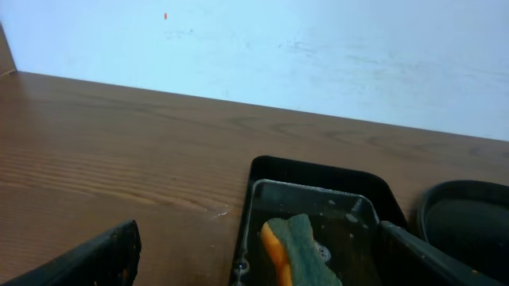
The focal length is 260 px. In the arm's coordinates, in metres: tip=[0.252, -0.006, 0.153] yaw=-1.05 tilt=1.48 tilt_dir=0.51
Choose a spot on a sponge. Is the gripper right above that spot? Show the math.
Sponge: pixel (298, 250)
Where the gripper would land: below the image
Error right in the image ~ 0.061 m
Error up in the image ~ 0.095 m
Image right, in the arm's axes = (cos(yaw), sin(yaw)) = (cos(-1.05), sin(-1.05)) = (0.498, -0.867)
Image up, in the arm's axes = (-sin(yaw), cos(yaw)) = (0.867, 0.498)
Move = error right * image right + error up * image up = 0.061 * (0.498, -0.867) + 0.095 * (0.867, 0.498) = (0.113, -0.006) m
New position = tip + move = (0.252, -0.006) + (0.113, -0.006) = (0.365, -0.012) m
Length of the move = sqrt(0.113**2 + (-0.006)**2) = 0.113 m
Lined up (within 0.02 m)? 0.113 >= 0.02, so no
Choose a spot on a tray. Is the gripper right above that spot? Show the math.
Tray: pixel (319, 171)
Where the gripper would land: below the image
Error right in the image ~ 0.111 m
Error up in the image ~ 0.229 m
Image right, in the arm's axes = (cos(yaw), sin(yaw)) = (cos(-1.05), sin(-1.05)) = (0.498, -0.867)
Image up, in the arm's axes = (-sin(yaw), cos(yaw)) = (0.867, 0.498)
Move = error right * image right + error up * image up = 0.111 * (0.498, -0.867) + 0.229 * (0.867, 0.498) = (0.254, 0.018) m
New position = tip + move = (0.252, -0.006) + (0.254, 0.018) = (0.506, 0.012) m
Length of the move = sqrt(0.254**2 + 0.018**2) = 0.255 m
Lined up (within 0.02 m)? 0.255 >= 0.02, so no
